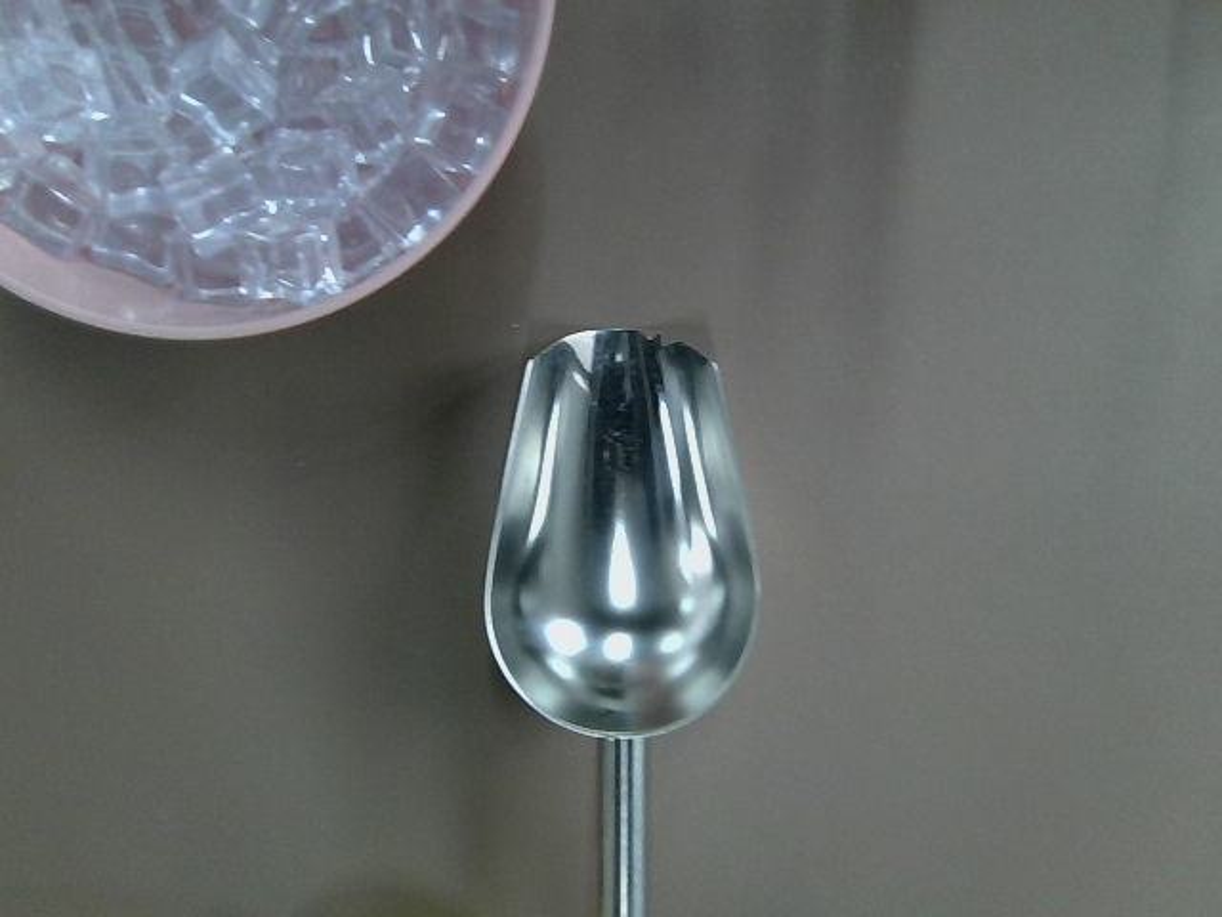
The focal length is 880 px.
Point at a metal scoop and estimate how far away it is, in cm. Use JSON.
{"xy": [621, 593], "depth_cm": 31.3}
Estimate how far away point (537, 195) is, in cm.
32.4
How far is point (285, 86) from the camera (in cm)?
28.8
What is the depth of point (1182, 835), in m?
0.369
